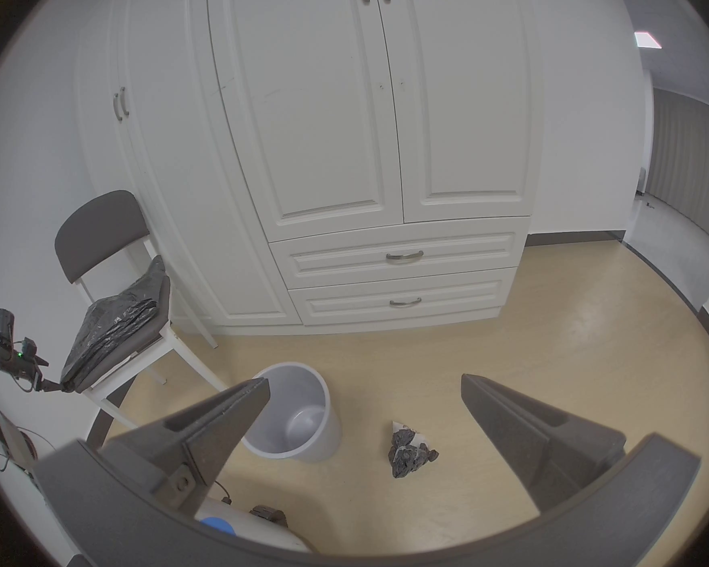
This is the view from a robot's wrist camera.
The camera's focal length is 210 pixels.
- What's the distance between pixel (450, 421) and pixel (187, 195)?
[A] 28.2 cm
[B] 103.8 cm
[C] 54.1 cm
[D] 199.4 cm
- [B]
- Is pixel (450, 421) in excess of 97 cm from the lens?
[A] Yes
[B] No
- [B]
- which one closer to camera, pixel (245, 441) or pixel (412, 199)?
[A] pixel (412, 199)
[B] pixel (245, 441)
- [B]
